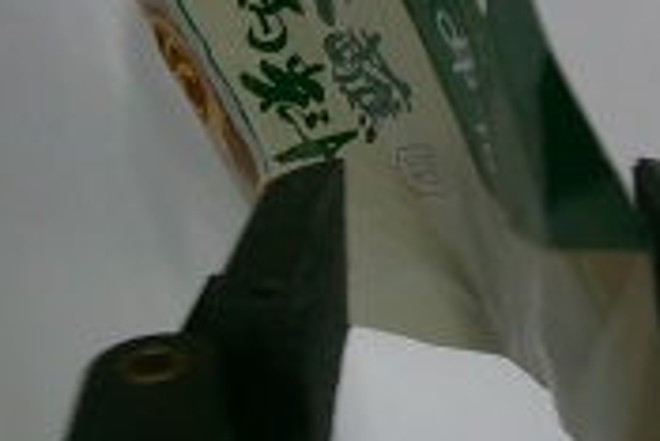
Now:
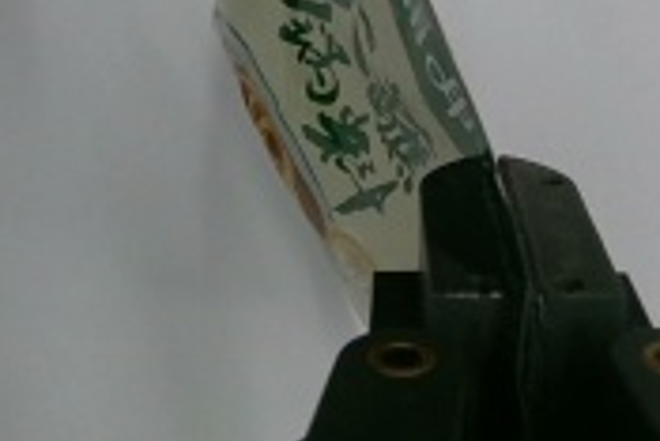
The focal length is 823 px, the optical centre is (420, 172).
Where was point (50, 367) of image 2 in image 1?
hidden
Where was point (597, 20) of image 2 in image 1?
out of view
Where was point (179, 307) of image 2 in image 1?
hidden
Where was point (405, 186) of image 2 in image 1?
moved
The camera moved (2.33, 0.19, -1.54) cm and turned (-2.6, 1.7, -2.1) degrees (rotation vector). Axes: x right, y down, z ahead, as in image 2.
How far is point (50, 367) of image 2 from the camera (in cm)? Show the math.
In image 1: hidden, so can't triangulate
Depth by eye ~ 24.2 cm
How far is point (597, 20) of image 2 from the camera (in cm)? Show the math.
In image 1: out of view, so can't triangulate
Depth by eye ~ 29.3 cm
